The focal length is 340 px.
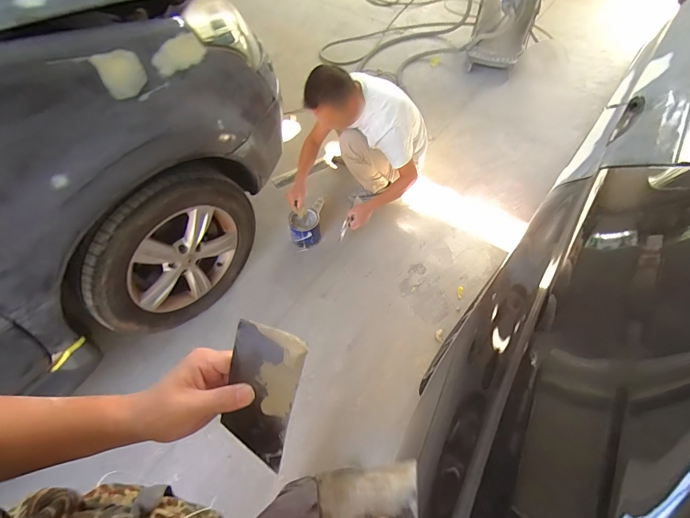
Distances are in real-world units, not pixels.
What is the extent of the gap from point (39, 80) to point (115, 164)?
201 millimetres

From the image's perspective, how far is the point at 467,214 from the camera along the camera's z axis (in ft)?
5.90

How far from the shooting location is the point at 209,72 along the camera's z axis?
98.5 centimetres

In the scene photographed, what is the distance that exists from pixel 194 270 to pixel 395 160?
0.92 m

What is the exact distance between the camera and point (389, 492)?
0.985ft

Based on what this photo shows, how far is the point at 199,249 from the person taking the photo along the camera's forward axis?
127.2 centimetres

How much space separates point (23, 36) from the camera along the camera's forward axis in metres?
0.72

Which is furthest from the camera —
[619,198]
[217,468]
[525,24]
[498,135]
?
[525,24]

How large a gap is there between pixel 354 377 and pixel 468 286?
2.108ft

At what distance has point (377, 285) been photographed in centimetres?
154.4

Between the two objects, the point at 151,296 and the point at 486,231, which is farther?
the point at 486,231

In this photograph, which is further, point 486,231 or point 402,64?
point 402,64

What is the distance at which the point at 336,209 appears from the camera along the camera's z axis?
1.78 metres

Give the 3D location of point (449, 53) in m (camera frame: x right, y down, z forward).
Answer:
(0.727, -1.429, 2.391)

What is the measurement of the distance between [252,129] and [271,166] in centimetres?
19.0

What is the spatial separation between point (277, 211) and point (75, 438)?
1.29 m

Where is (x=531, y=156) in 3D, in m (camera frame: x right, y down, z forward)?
(1.033, -0.571, 1.909)

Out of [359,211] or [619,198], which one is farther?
[359,211]

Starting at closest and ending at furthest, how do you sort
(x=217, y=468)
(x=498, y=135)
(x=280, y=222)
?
(x=217, y=468)
(x=280, y=222)
(x=498, y=135)

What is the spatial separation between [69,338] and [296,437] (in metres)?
0.79

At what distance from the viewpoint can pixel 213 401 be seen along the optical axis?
31.6cm

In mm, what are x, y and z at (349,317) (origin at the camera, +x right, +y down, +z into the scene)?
(21, 248, 1471)

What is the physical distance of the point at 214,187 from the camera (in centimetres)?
112.9
